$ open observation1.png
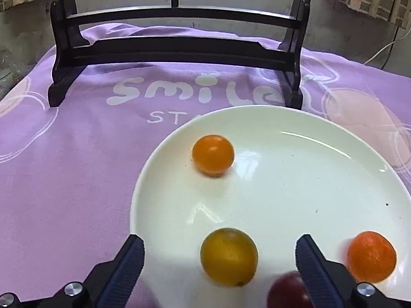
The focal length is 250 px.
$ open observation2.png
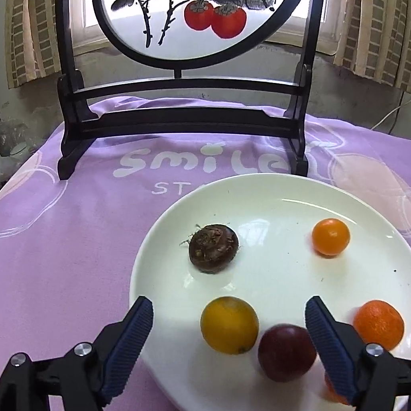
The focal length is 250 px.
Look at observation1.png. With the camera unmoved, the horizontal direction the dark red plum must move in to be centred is left.
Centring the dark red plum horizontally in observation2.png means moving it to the left.
